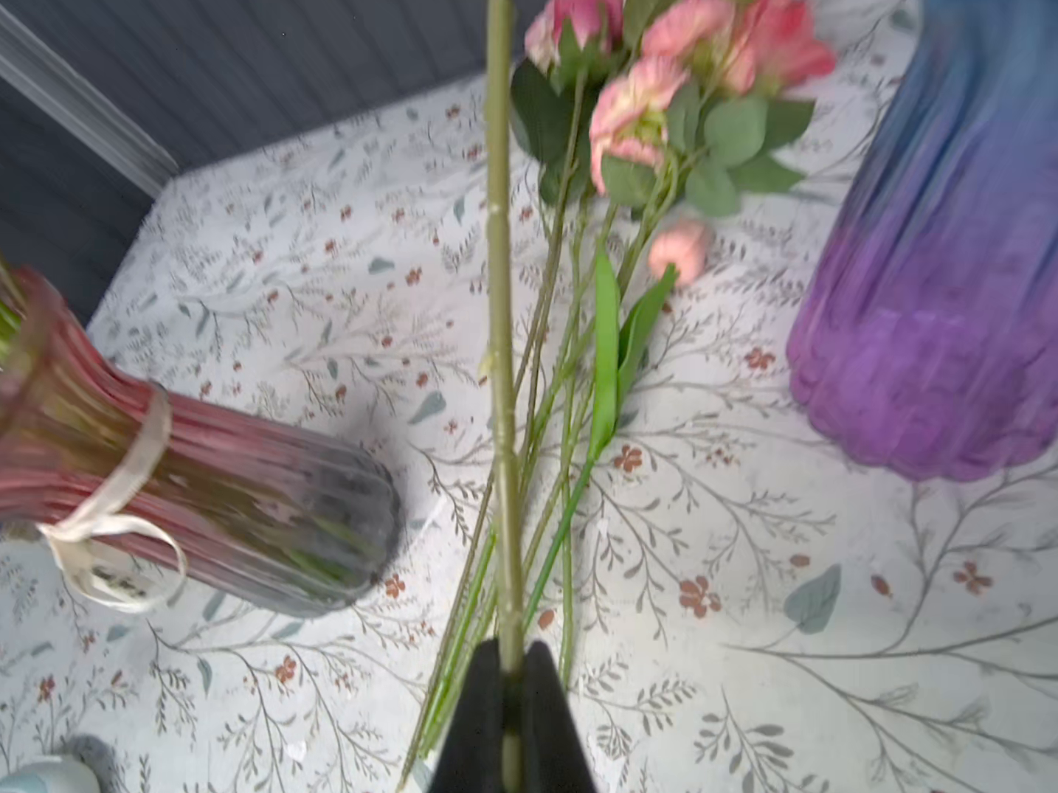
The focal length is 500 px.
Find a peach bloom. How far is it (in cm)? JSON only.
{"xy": [680, 246], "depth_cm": 29.5}
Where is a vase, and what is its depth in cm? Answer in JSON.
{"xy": [1000, 248], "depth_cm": 13.2}
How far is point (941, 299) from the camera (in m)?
0.153
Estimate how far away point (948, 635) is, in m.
0.203
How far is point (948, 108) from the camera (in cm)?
12.1
